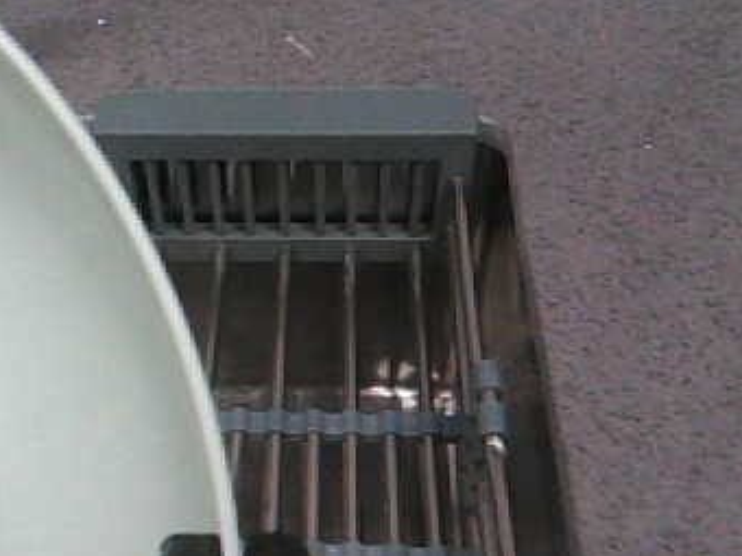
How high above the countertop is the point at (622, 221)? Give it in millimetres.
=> It's 0 millimeters up.
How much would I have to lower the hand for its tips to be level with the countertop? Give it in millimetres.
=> The tips are 209 millimeters up.
